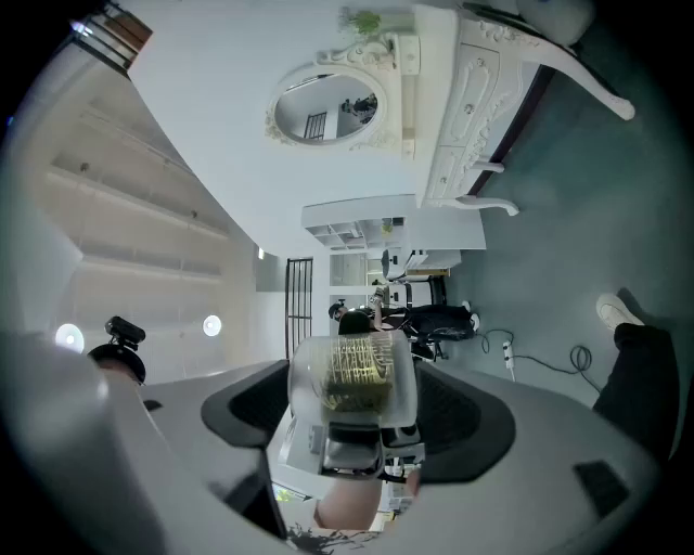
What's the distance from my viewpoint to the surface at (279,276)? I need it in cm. The surface at (279,276) sits about 435.9 centimetres away.
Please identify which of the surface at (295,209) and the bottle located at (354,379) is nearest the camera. Looks like the bottle located at (354,379).
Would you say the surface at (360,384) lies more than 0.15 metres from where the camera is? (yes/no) No
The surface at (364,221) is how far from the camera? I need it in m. It's 1.683 metres away.
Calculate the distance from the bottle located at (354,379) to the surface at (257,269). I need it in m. Roughly 5.243 metres in a straight line.
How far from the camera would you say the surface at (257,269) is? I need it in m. 4.565 metres.
